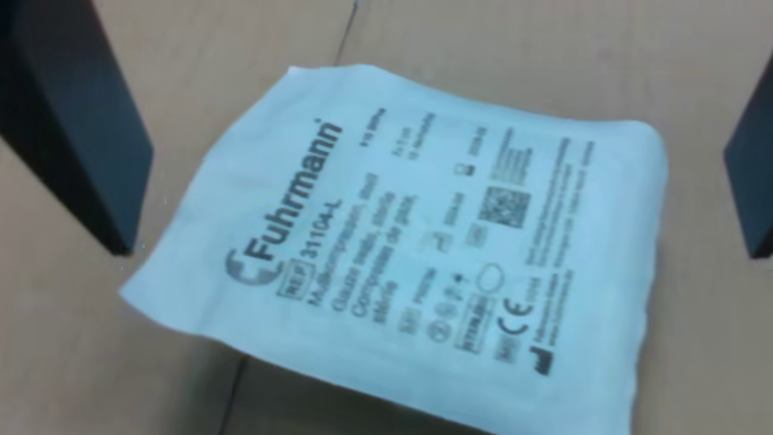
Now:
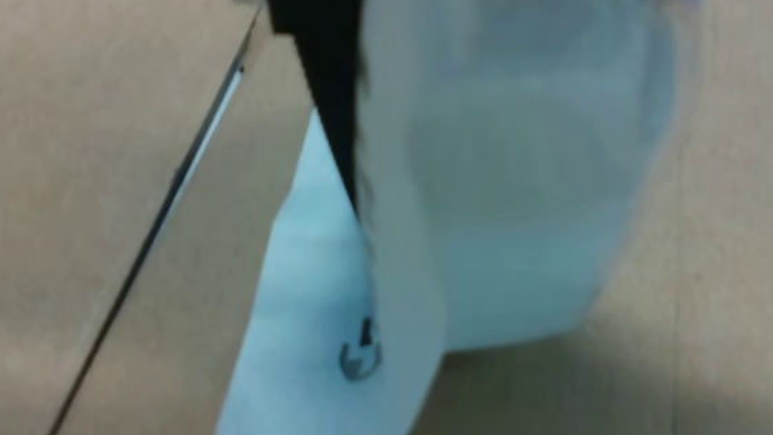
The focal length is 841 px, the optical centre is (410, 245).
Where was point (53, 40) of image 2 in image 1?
[190, 120]
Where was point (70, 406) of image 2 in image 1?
[241, 366]
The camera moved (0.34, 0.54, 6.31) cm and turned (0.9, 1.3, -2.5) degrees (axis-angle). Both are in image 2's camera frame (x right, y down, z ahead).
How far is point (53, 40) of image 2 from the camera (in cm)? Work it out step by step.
Same point in image 1: (190, 120)
Lens distortion: small
With the camera's turn undone = (190, 120) rotated by (-0.9, -1.3, 2.5) degrees = (175, 123)
Parallax in x = 175 - 53 = 122 px
Pixels from centre = 175 - 410 = -235 px
Depth = (focal length * move right - pixels from centre * move ahead) / parallax = (841 * 0.34 - (-235) * 6.31) / 122 = (285.94 - (-1482.85)) / 122 = 1768.79 / 122 = 14.5 cm
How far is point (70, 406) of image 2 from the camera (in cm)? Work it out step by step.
Same point in image 1: (241, 366)
Lens distortion: small
With the camera's turn undone = (241, 366) rotated by (-0.9, -1.3, 2.5) degrees = (215, 372)
Parallax in x = 215 - 70 = 145 px
Pixels from centre = 215 - 410 = -195 px
Depth = (focal length * move right - pixels from centre * move ahead) / parallax = (841 * 0.34 - (-195) * 6.31) / 145 = (285.94 - (-1230.45)) / 145 = 1516.39 / 145 = 10.5 cm
